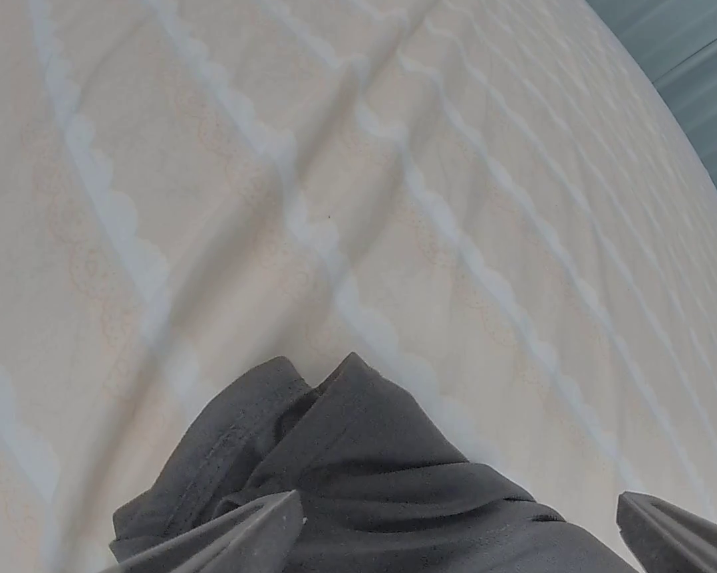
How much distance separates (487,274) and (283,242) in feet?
0.374

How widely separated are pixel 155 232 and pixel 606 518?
0.988 feet

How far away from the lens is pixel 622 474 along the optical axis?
6.86 inches

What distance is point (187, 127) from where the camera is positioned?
6.54 inches

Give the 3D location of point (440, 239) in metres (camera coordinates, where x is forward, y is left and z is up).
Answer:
(0.190, -0.045, 0.027)

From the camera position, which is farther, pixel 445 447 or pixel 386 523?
pixel 445 447

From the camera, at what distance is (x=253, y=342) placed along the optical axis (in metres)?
0.137

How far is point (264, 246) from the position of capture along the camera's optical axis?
0.496 feet

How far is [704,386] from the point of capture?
0.257m

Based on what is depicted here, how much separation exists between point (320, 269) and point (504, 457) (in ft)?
0.431

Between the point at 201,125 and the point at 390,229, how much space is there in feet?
0.360

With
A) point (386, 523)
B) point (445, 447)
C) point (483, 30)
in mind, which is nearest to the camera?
point (386, 523)

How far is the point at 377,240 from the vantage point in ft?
0.571

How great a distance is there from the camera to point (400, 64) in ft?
0.769

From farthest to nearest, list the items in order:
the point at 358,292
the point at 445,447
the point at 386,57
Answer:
the point at 386,57, the point at 358,292, the point at 445,447

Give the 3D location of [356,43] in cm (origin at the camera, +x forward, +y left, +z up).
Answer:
(23.2, 1.0, 17.6)

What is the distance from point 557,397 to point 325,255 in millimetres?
157

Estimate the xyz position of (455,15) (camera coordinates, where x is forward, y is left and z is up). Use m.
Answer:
(0.306, -0.082, 0.286)

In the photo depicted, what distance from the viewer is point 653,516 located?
0.051 metres

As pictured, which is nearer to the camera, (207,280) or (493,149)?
(207,280)

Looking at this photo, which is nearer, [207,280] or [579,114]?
[207,280]

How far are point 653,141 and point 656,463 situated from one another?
0.572m

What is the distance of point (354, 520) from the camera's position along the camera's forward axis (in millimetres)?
115
